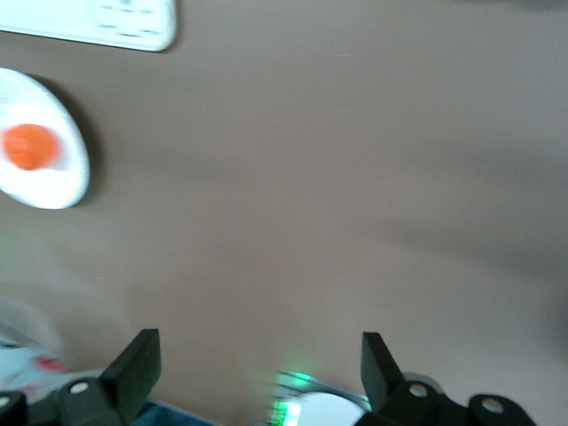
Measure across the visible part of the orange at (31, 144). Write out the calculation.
Actual size ≈ 6.9 cm
Endpoints: (31, 124), (31, 169)
Size in pixels = 169 - 124 = 45 px
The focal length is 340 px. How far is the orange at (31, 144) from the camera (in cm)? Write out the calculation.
Depth = focal length * actual size / size in pixels = 340 * 6.9 / 45 = 52.1 cm
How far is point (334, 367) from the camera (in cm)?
61.9
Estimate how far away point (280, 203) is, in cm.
50.5
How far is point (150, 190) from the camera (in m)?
0.560
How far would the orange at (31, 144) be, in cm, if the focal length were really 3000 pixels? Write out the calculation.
Depth = focal length * actual size / size in pixels = 3000 * 6.9 / 45 = 460.0 cm
